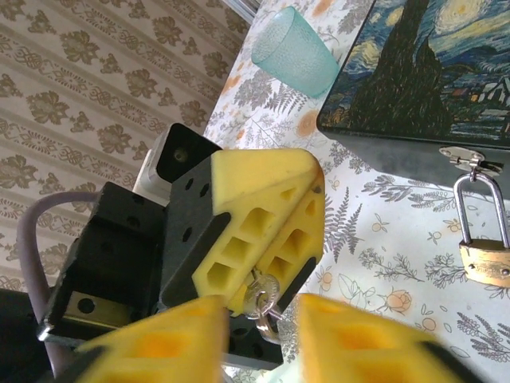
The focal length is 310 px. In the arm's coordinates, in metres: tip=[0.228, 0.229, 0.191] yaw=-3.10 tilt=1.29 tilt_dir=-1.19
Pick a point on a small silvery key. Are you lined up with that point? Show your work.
Small silvery key: pixel (261, 307)
Spot straight below the gripper: (486, 373)
Offset right in the picture ~ -0.019 m
Offset up in the picture ~ 0.009 m
Picture right, in the arm's axes = (cos(yaw), sin(yaw)) = (cos(-3.10), sin(-3.10)) = (-0.999, -0.042)
Picture up, in the arm's axes = (-sin(yaw), cos(yaw)) = (0.042, -0.999)
Move = offset right * picture right + offset up * picture up = -0.019 * (-0.999, -0.042) + 0.009 * (0.042, -0.999) = (0.019, -0.008) m
Target = tip + move = (0.228, 0.229) + (0.019, -0.008) = (0.247, 0.221) m
Length of the move = sqrt(0.019**2 + (-0.008)**2) = 0.021 m
Lined up (within 0.02 m)? 0.021 >= 0.02, so no
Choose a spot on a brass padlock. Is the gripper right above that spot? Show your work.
Brass padlock: pixel (486, 259)
Spot straight below the gripper: (486, 373)
Offset right in the picture ~ 0.032 m
Offset up in the picture ~ 0.053 m
Picture right, in the arm's axes = (cos(yaw), sin(yaw)) = (cos(-3.10), sin(-3.10)) = (-0.999, -0.042)
Picture up, in the arm's axes = (-sin(yaw), cos(yaw)) = (0.042, -0.999)
Move = offset right * picture right + offset up * picture up = 0.032 * (-0.999, -0.042) + 0.053 * (0.042, -0.999) = (-0.030, -0.054) m
Target = tip + move = (0.228, 0.229) + (-0.030, -0.054) = (0.198, 0.175) m
Length of the move = sqrt((-0.030)**2 + (-0.054)**2) = 0.062 m
Lined up (within 0.02 m)? 0.062 >= 0.02, so no
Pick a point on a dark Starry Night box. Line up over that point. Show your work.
Dark Starry Night box: pixel (414, 72)
Spot straight below the gripper: (486, 373)
Offset right in the picture ~ 0.059 m, after correcting for the viewing angle (in raw pixels, the point is left of the landing spot)
Offset up in the picture ~ 0.154 m
Picture right, in the arm's axes = (cos(yaw), sin(yaw)) = (cos(-3.10), sin(-3.10)) = (-0.999, -0.042)
Picture up, in the arm's axes = (-sin(yaw), cos(yaw)) = (0.042, -0.999)
Move = offset right * picture right + offset up * picture up = 0.059 * (-0.999, -0.042) + 0.154 * (0.042, -0.999) = (-0.052, -0.156) m
Target = tip + move = (0.228, 0.229) + (-0.052, -0.156) = (0.176, 0.073) m
Length of the move = sqrt((-0.052)**2 + (-0.156)**2) = 0.164 m
Lined up before the move (within 0.02 m)? 0.164 >= 0.02, so no
